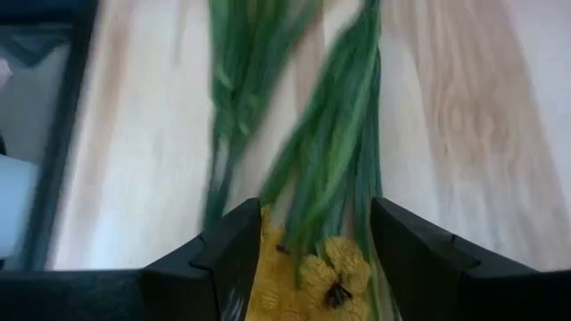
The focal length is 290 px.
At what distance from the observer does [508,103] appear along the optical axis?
0.125m

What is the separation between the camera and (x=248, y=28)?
0.514ft

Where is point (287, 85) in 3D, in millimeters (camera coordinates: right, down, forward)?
(-1, -40, 148)

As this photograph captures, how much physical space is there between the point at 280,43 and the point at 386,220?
110 mm

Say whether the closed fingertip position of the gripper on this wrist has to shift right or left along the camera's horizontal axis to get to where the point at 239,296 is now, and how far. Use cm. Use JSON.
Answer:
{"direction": "left", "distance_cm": 2.4}

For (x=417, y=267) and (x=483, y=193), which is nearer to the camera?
(x=417, y=267)

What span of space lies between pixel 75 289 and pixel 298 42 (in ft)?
0.485

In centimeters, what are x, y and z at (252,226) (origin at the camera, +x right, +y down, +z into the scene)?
(-1.1, 1.9, 8.7)

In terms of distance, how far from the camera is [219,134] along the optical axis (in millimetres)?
147

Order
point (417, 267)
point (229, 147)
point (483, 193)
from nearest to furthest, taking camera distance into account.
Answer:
point (417, 267) → point (483, 193) → point (229, 147)

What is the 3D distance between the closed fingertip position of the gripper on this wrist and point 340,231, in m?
0.019

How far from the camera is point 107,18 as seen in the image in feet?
0.611

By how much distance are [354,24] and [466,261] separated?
0.425 ft

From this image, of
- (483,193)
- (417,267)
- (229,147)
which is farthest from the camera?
(229,147)

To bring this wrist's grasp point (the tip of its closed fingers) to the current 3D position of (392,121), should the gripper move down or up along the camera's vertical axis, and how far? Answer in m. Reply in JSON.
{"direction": "up", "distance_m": 0.037}

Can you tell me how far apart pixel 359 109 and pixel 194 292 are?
0.108 m

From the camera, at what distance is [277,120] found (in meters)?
0.144

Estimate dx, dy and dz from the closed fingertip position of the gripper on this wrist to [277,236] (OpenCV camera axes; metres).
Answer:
(-0.016, 0.014, 0.016)

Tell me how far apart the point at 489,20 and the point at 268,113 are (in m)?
0.116

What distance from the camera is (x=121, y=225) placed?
5.66 inches

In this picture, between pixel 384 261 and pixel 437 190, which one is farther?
pixel 437 190

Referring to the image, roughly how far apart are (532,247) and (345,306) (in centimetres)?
7.5

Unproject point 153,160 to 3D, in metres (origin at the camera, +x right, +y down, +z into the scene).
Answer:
(-0.072, -0.001, 0.151)

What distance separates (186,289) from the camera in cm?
4.7

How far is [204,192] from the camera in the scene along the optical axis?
0.461ft

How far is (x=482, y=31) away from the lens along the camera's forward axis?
136mm

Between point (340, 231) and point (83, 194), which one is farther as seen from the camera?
point (83, 194)
